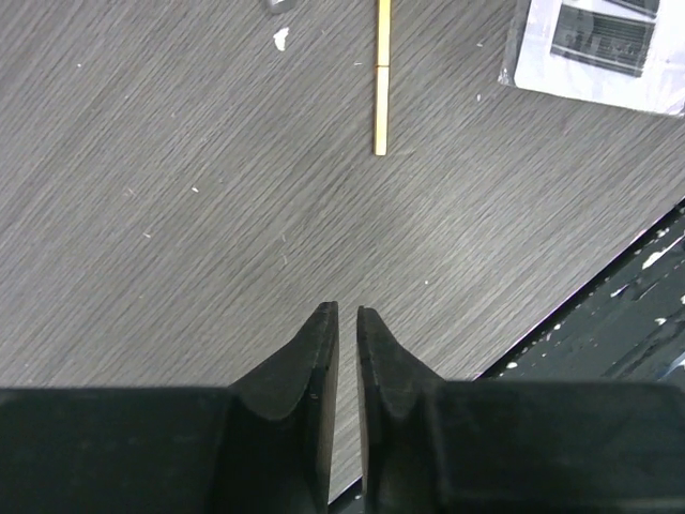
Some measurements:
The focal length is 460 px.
> Distance of the spot at [63, 258] from the lens?
0.239 metres
> Guess how far the spot at [30, 312] is from the lens.
0.246 metres
> Can you tell how far the spot at [258, 39] is from the camera?
0.216 metres
> How far is the spot at [86, 316] from where the picture was taken?
0.245 metres
> Calculate the distance from the spot at [214, 57] to the spot at [30, 312].
0.164 metres
